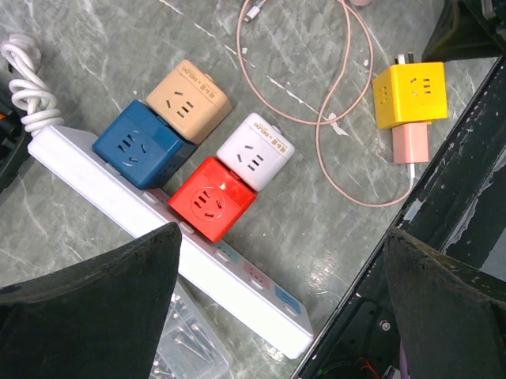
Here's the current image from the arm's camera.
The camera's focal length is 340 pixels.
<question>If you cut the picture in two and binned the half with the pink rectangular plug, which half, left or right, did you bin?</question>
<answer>right</answer>
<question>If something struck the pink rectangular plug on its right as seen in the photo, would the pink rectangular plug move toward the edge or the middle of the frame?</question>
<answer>the middle</answer>
